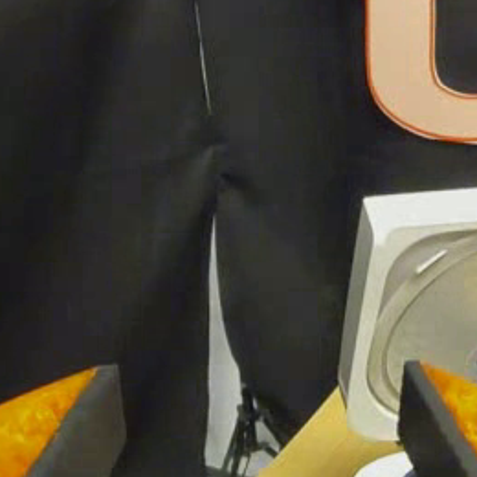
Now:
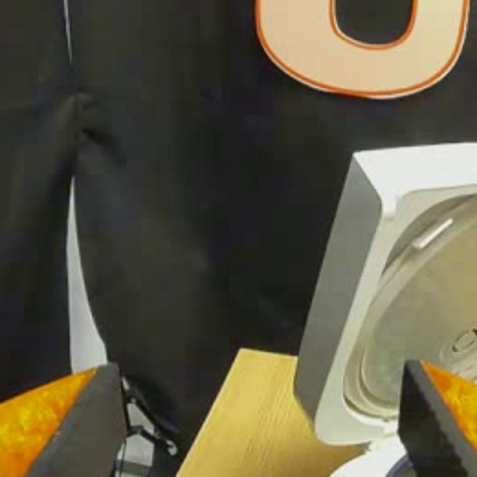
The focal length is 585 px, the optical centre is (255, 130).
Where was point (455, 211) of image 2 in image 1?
[448, 247]
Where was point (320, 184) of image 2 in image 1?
hidden
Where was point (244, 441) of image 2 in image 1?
[328, 450]
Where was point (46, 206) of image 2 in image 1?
[191, 241]
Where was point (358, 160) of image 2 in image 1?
[367, 203]
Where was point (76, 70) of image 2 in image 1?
[215, 122]
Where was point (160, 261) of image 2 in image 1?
[292, 291]
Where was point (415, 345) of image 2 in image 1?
[438, 360]
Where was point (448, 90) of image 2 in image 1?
out of view
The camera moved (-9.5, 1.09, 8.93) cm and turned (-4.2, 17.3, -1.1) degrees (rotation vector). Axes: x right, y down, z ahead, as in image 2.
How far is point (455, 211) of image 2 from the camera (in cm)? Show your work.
Same point in image 1: (448, 247)
Lens distortion: too large to triangulate
Depth by eye: about 29.7 cm
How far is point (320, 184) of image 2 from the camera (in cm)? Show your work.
Same point in image 1: hidden, so can't triangulate
Depth by eye: about 81.4 cm
